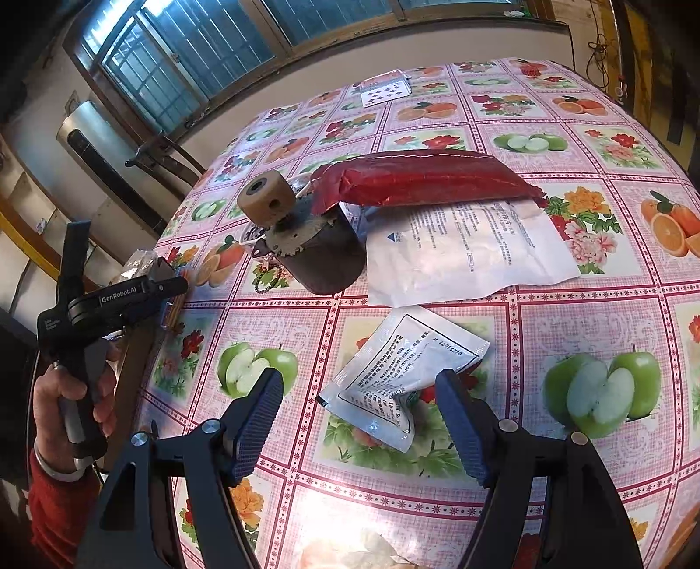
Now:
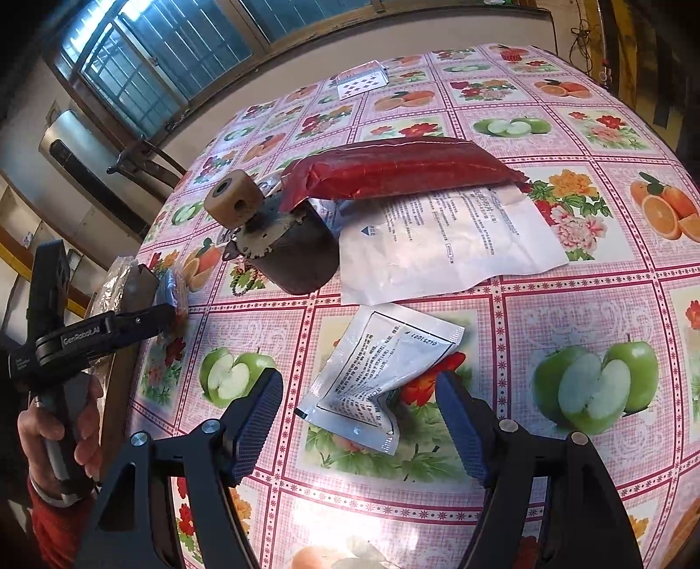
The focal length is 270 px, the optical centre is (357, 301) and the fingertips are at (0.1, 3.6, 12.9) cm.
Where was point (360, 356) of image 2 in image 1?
[387, 355]
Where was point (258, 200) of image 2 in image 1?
[291, 201]
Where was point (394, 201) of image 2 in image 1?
[419, 210]
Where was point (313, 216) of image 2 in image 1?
[342, 220]
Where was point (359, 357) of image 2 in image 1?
[386, 356]
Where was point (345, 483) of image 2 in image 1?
[361, 477]
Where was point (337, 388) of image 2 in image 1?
[360, 382]
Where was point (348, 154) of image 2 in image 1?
[378, 162]
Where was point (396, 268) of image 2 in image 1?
[420, 274]
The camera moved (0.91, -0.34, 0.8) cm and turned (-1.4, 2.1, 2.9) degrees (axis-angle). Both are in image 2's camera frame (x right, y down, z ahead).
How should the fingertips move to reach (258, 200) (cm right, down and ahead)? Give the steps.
Same point in image 1: (291, 201)
Lens distortion: too large to triangulate
Estimated depth: about 14.4 cm
Right of the camera: about -5.8 cm
Down from the camera: about -5.9 cm
Offset = (right, down, depth) - fingertips = (-5.8, -5.9, 14.4) - (0.1, 3.6, 12.9) = (-5.9, -9.5, 1.5) cm
If I closed now, would that point be between the fingertips? no
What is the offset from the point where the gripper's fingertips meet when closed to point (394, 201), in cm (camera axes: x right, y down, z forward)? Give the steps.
Same point in image 1: (419, 210)
Lens distortion: too large to triangulate
Estimated depth: about 17.6 cm
Right of the camera: about 2.6 cm
Down from the camera: about -6.9 cm
Offset = (right, down, depth) - fingertips = (2.6, -6.9, 17.6) - (0.1, 3.6, 12.9) = (2.5, -10.5, 4.7) cm
If I closed now, would that point be between the fingertips? no
